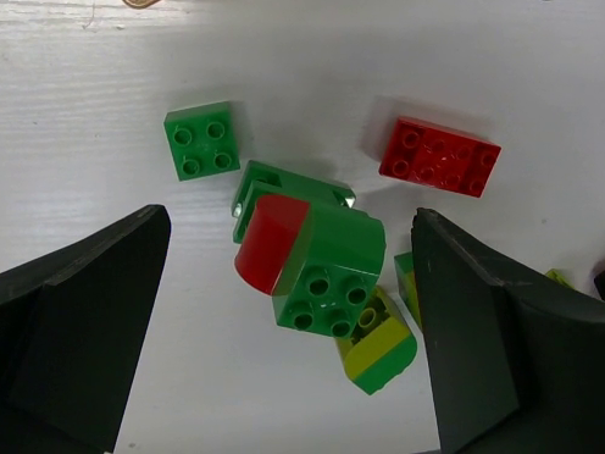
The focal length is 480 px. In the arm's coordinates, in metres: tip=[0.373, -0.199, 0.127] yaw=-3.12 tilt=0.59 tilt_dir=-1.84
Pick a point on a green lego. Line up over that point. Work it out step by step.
Green lego: at (199, 133)
Going straight down, the gripper lands at: (250, 130)
Offset right in the image ~ -0.027 m
Offset up in the image ~ 0.005 m
Image right, in the arm's axes = (cos(yaw), sin(yaw)) = (cos(-3.12), sin(-3.12)) = (-1.000, -0.022)
Image up, in the arm's axes = (-sin(yaw), cos(yaw)) = (0.022, -1.000)
Move = offset right * image right + offset up * image up = -0.027 * (-1.000, -0.022) + 0.005 * (0.022, -1.000) = (0.027, -0.004) m
New position = tip + move = (0.373, -0.199) + (0.027, -0.004) = (0.400, -0.203) m
Distance to move = sqrt(0.027**2 + (-0.004)**2) = 0.027 m
Already lined up (within 0.02 m)? 0.027 >= 0.02, so no
